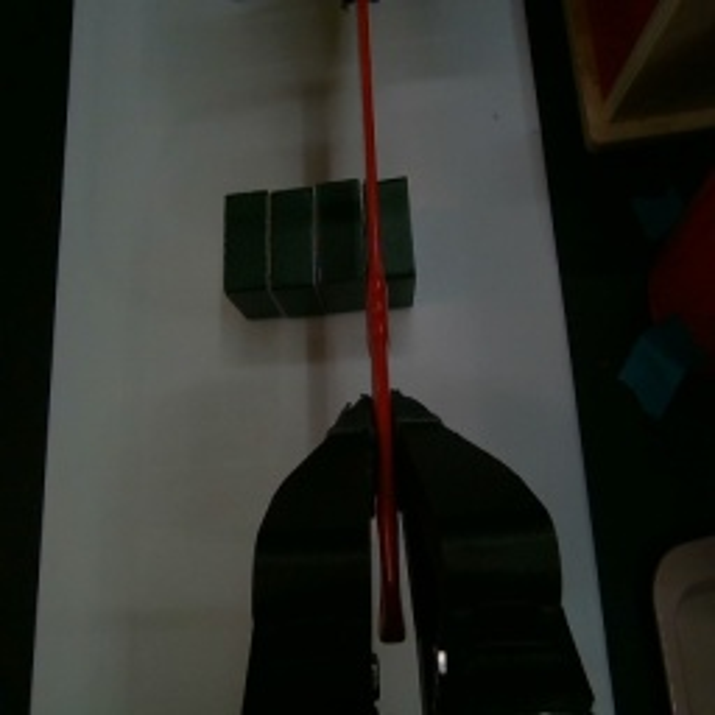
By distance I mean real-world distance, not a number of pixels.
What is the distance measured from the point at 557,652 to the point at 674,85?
22.7cm

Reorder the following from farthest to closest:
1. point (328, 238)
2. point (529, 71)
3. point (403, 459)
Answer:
point (529, 71), point (328, 238), point (403, 459)

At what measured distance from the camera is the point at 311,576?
0.071m

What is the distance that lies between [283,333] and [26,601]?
163 millimetres

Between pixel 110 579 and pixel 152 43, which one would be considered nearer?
pixel 110 579

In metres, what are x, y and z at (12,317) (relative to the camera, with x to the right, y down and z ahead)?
(-0.194, -0.017, 0.242)

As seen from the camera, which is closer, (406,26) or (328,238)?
(328,238)

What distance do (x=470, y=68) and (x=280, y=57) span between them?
0.362 ft

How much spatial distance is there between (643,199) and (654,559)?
13.5cm

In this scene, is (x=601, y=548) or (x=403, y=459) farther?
(x=601, y=548)

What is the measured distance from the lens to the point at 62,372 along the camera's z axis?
234 millimetres

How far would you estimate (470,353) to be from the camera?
8.66 inches

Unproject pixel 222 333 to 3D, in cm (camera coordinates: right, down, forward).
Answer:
(-7.3, -1.0, 23.1)

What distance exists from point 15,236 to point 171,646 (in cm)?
19.5

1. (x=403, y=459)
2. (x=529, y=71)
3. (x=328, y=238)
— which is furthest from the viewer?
(x=529, y=71)

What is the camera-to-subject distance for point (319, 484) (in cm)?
8.7

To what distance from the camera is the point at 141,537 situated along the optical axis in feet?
0.714

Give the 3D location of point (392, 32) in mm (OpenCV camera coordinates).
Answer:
(19, -142, 253)

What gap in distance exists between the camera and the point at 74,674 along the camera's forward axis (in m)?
0.210

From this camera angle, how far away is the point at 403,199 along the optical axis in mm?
198

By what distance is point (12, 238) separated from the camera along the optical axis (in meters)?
0.249

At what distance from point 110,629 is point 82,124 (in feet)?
0.703

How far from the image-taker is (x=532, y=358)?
21.7 cm
